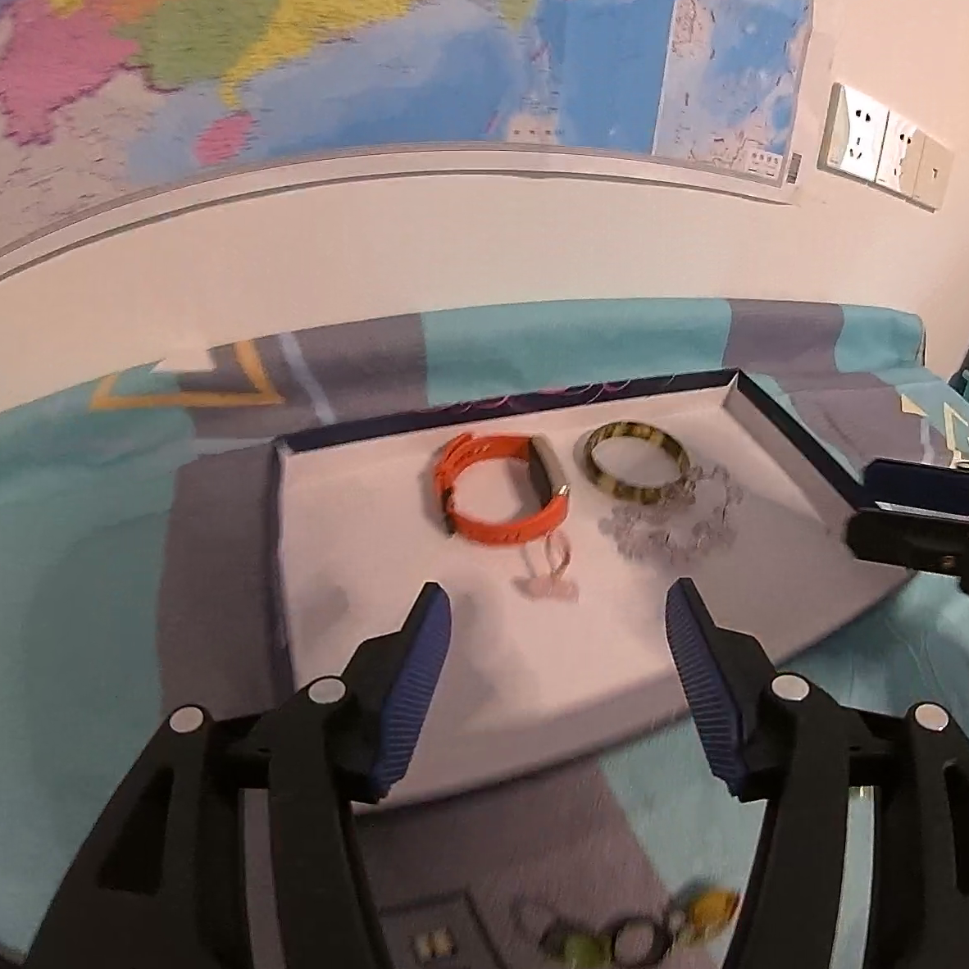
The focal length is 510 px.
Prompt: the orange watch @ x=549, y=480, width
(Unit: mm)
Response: 64 millimetres

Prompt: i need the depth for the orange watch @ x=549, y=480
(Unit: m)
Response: 0.239 metres

